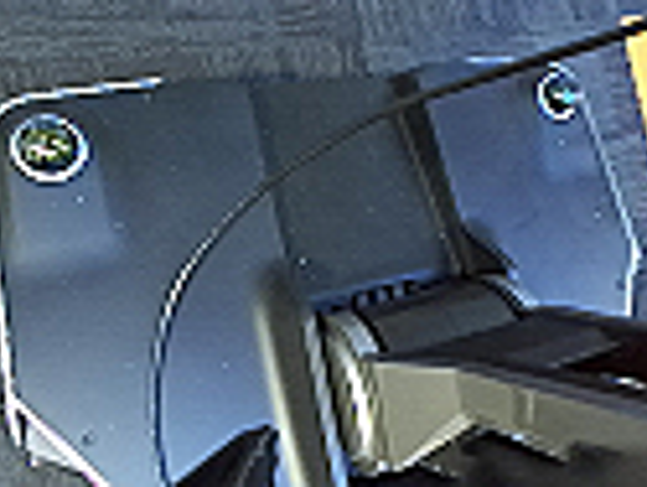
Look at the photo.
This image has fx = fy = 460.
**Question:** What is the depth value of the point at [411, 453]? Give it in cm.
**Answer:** 30.4 centimetres.

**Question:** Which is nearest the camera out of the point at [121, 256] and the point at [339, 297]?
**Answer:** The point at [121, 256].

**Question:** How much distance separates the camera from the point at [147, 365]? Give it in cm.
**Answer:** 36.8 centimetres.

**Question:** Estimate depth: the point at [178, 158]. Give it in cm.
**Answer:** 41.5 centimetres.

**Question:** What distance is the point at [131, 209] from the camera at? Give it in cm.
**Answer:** 39.3 centimetres.

